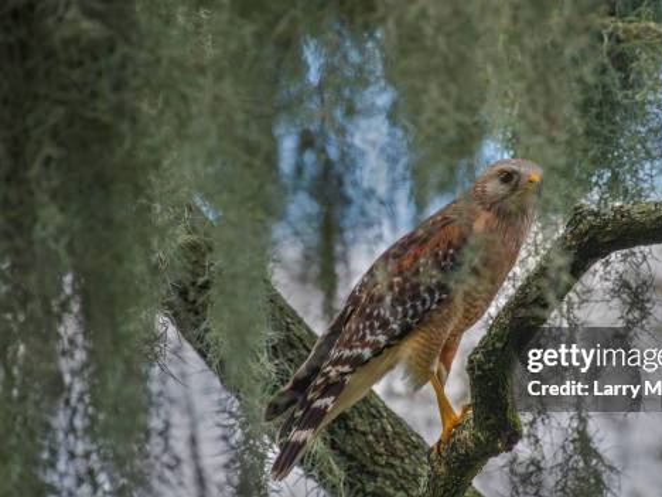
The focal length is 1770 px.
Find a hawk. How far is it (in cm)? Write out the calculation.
Pixel: (412, 309)
Opposite edges: (273, 476), (539, 170)
Span in the image = sqrt((539 - 273)^2 + (476 - 170)^2) = 405 px
Physical span ≈ 43.0 cm
Distance from the camera = focal length * physical span / span in the image = 1770 * 43.0 / 405 = 187.9 cm
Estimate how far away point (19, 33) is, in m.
1.169
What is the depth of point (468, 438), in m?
1.734
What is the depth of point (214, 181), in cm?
115.2
